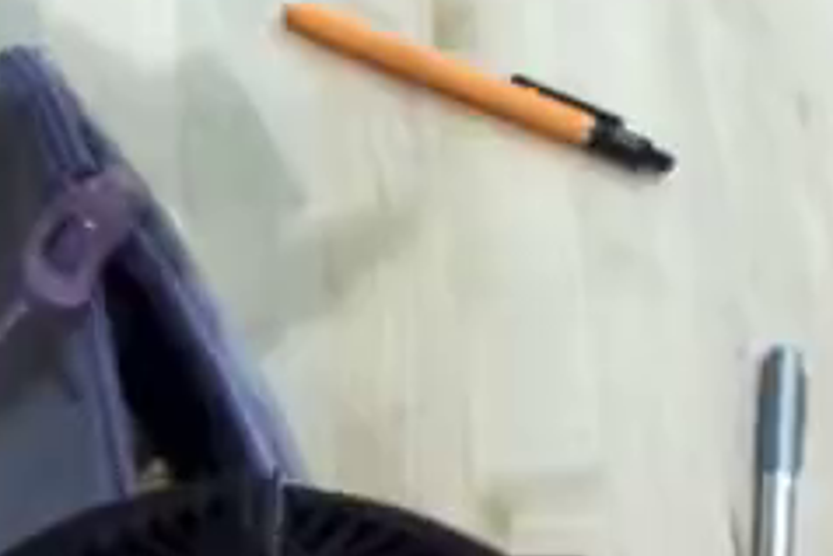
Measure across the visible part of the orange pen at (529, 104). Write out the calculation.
True size ≈ 14.6 cm
Edge pixels: (285, 7), (672, 162)
Size in pixels = √((672 − 285)² + (162 − 7)²) = 417 px
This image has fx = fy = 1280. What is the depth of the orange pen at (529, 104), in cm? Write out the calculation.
Distance = focal length × true size ÷ size in pixels = 1280 × 14.6 ÷ 417 = 44.8 cm
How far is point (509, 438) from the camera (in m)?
0.41
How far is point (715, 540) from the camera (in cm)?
42.2
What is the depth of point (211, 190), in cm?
41.5
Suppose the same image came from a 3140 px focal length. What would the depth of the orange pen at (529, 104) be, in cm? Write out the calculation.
Distance = focal length × true size ÷ size in pixels = 3140 × 14.6 ÷ 417 = 109.9 cm
